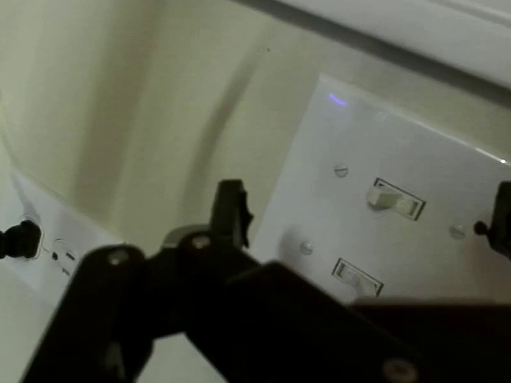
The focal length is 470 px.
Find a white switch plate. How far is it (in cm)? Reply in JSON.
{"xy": [429, 263], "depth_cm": 22.0}
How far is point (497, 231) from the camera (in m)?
0.159
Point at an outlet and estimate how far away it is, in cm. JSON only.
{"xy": [76, 235], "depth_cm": 32.4}
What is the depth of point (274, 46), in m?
0.248
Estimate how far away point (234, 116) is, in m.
0.262
